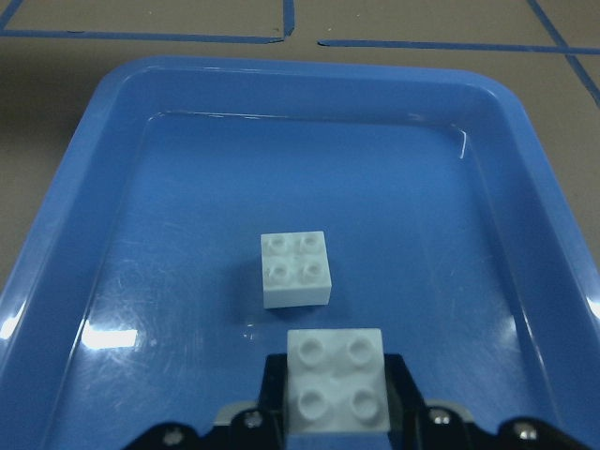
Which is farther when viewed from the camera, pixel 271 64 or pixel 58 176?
pixel 271 64

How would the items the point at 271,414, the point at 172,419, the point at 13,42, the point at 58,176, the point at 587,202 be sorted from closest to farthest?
the point at 271,414 < the point at 172,419 < the point at 58,176 < the point at 587,202 < the point at 13,42

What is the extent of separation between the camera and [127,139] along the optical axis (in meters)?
0.271

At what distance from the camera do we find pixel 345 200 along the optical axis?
0.261m

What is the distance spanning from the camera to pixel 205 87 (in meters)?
0.289

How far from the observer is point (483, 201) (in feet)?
0.865

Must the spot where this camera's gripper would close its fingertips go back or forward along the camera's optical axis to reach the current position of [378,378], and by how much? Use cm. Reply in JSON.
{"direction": "back", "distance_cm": 2.4}

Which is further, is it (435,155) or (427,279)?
(435,155)

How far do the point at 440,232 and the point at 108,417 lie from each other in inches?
7.48

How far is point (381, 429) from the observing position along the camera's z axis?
0.120 metres

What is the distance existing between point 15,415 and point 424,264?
0.197 metres

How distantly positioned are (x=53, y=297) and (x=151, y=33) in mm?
254

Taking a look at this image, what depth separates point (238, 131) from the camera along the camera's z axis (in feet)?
0.958

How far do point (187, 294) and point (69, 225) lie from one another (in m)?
0.065

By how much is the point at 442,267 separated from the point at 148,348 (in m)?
0.154

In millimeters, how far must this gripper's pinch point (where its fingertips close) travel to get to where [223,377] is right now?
59

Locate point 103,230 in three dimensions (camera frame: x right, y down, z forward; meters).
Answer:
(-0.107, 0.003, 0.234)

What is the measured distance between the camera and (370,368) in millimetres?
141

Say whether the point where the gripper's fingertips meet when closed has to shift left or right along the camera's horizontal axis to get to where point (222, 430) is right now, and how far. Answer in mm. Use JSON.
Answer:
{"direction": "left", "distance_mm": 31}

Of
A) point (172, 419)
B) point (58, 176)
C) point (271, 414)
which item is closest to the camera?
point (271, 414)

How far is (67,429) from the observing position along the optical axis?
0.587 ft

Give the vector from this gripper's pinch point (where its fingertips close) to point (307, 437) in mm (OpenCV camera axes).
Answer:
(-10, 30, 20)

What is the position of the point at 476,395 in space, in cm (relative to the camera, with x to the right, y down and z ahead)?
(7.8, 7.6, 19.5)

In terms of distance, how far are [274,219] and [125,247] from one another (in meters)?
0.082

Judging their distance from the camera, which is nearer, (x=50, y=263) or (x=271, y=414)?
(x=271, y=414)

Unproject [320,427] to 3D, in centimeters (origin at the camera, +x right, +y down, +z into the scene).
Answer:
(0.5, 6.1, 13.0)

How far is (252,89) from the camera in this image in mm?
289
